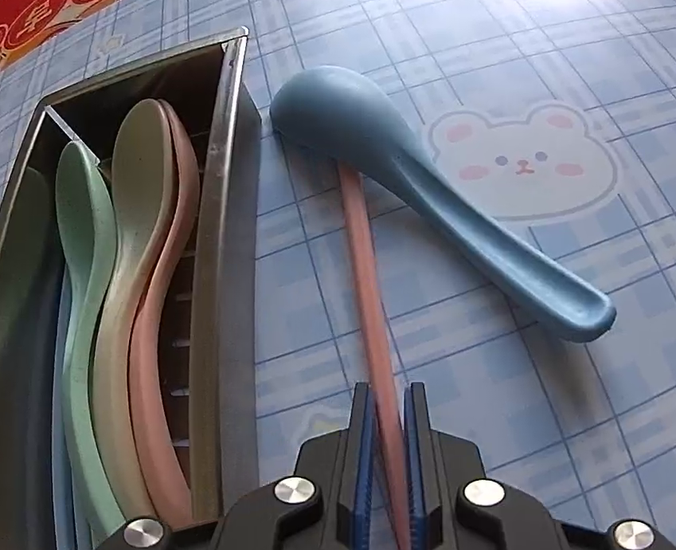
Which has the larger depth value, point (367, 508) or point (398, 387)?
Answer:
point (398, 387)
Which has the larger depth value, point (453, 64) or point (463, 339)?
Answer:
point (453, 64)
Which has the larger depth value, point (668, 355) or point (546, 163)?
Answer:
point (546, 163)
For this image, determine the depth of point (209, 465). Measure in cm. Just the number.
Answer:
9.5
